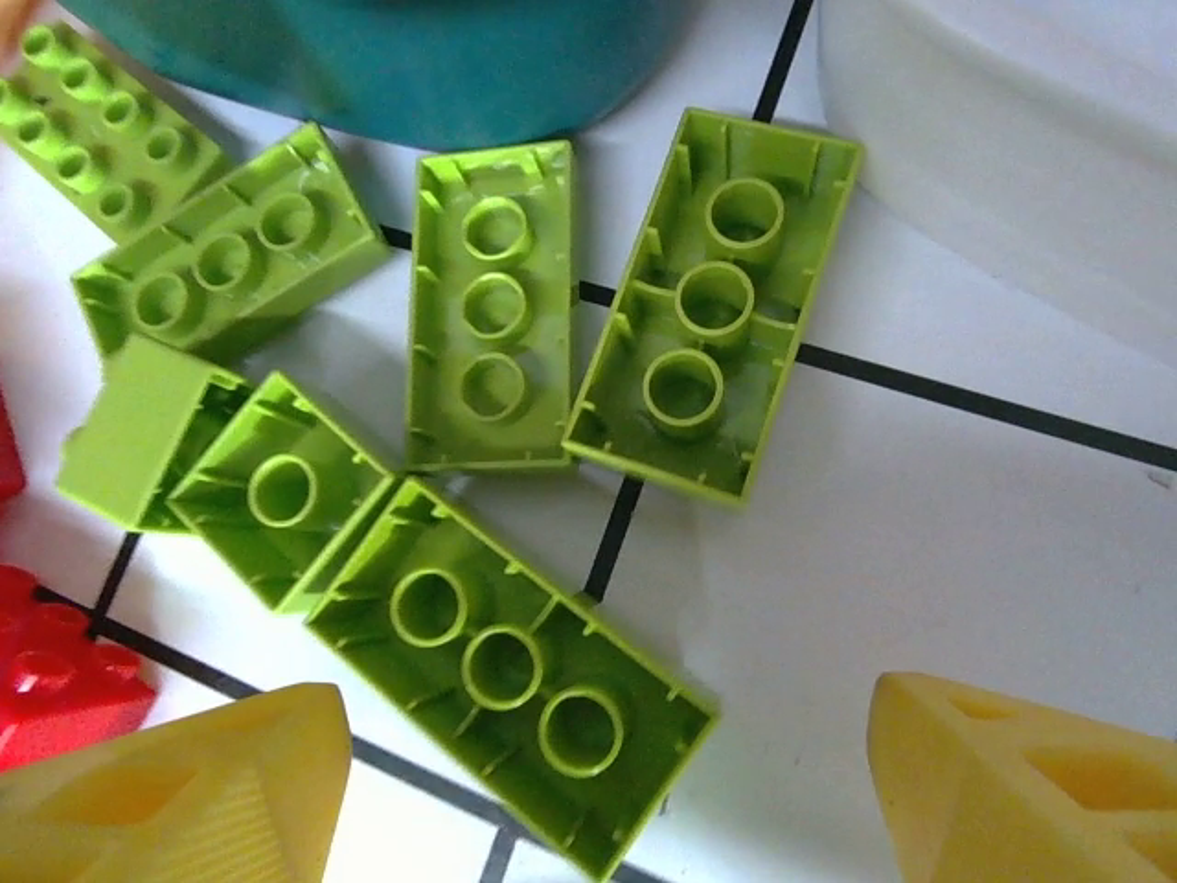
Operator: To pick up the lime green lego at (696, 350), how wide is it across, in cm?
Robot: I'd say 3.1 cm.
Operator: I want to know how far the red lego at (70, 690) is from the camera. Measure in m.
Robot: 0.131 m.
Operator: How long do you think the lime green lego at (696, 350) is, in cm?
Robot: 6.4 cm end to end.
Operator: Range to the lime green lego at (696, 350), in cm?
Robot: Close to 11.9 cm.
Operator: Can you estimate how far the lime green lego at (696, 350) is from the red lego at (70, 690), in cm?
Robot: They're about 12.8 cm apart.
